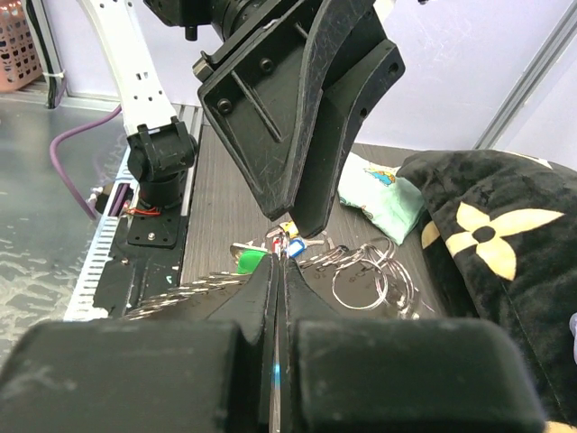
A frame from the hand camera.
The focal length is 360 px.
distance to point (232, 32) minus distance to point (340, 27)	5.5cm.
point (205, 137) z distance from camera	74.3cm.
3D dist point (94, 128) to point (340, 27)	66.4cm.
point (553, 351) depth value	36.0cm.
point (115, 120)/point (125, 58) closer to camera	Point (125, 58).
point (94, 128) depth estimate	69.0cm.
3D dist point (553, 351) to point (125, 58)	58.9cm.
